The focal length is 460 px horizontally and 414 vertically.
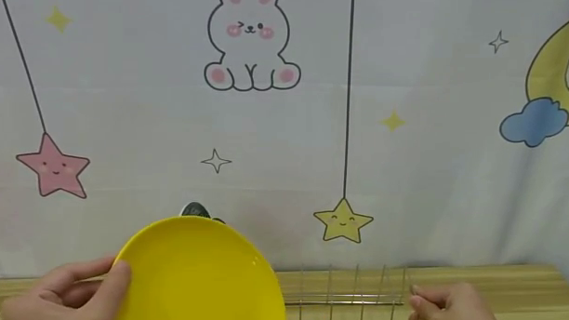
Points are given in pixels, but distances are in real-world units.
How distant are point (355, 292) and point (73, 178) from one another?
42.4 cm

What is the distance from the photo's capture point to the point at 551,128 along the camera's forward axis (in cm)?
63.6

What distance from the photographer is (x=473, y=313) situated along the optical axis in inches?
17.07

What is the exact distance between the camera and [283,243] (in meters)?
0.72

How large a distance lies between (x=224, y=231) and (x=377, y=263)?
0.36 metres

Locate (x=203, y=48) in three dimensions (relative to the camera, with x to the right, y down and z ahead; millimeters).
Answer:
(-95, -144, 580)

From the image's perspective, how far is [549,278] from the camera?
0.65m

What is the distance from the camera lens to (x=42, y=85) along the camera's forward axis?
60.4 centimetres

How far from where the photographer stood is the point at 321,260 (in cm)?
72.3

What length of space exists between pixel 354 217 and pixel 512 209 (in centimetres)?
24.9

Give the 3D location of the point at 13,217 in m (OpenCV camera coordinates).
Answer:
(-0.384, 0.093, 0.660)

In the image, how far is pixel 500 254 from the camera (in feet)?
2.37

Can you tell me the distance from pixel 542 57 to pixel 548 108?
0.08 m

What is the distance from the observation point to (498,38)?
57.9 centimetres

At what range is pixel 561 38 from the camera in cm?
58.6

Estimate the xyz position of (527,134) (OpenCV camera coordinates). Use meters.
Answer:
(0.338, -0.038, 0.630)
